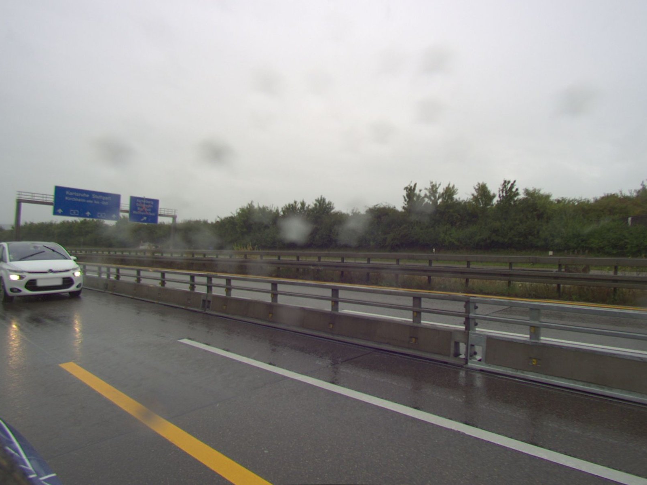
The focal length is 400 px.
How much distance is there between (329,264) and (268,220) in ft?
150

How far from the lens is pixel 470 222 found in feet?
133

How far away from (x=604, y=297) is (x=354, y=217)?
132 ft

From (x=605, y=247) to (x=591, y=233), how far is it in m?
1.61

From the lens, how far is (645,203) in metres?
33.0

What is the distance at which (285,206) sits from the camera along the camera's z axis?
59800 millimetres

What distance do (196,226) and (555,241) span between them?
194ft

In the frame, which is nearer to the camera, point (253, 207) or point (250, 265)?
point (250, 265)

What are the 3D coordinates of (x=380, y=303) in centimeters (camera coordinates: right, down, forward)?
(144, 151, 1018)

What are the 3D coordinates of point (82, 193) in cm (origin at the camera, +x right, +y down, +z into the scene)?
(-3669, -721, 6257)

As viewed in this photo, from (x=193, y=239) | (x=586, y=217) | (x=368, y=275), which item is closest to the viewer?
(x=368, y=275)

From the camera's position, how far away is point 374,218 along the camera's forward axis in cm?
4798

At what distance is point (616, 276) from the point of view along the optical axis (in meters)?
9.78

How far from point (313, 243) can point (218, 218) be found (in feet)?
84.1

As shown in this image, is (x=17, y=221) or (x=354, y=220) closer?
(x=354, y=220)

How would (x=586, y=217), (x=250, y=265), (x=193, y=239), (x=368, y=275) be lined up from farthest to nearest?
1. (x=193, y=239)
2. (x=586, y=217)
3. (x=250, y=265)
4. (x=368, y=275)

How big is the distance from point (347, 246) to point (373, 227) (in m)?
4.04

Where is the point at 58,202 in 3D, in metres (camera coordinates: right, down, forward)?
(-38.77, -5.76, 60.23)

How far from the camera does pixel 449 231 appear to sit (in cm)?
4021

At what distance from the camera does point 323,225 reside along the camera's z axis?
171 ft

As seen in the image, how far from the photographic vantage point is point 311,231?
51.8 meters

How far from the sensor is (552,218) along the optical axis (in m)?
35.4

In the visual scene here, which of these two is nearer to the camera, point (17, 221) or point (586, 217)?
point (586, 217)
